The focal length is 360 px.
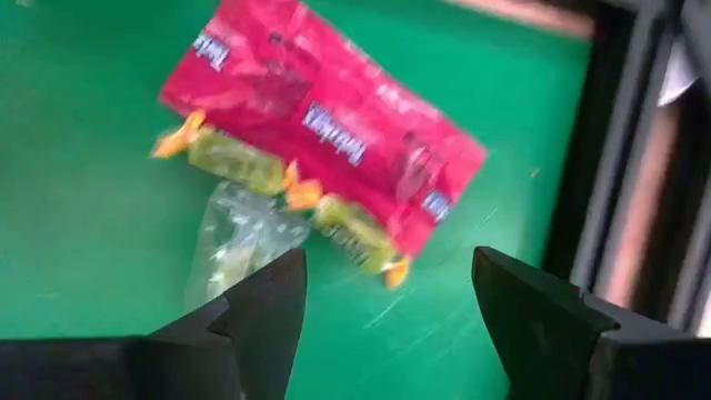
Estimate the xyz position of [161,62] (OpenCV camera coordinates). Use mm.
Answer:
(-70, -48, 125)

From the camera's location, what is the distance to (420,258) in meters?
0.15

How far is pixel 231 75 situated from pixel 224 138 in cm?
2.2

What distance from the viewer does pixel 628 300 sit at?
0.16 m

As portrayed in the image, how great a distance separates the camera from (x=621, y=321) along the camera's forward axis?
6.2cm

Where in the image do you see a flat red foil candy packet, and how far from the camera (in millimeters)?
[322, 122], 128 millimeters

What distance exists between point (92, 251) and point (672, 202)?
0.766 ft

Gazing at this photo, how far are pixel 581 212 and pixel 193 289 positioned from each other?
15.8cm

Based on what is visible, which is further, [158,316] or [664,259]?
[664,259]

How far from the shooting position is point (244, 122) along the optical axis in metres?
0.12

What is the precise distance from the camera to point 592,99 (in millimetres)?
150

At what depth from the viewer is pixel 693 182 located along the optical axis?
15.4cm

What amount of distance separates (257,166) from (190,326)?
2.79 inches

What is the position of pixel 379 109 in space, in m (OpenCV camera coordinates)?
(0.006, -0.033, 0.130)

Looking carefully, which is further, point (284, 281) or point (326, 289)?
point (326, 289)

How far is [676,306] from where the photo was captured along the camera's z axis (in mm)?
158

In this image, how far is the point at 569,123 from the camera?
0.506 feet

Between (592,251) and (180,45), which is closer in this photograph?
(180,45)
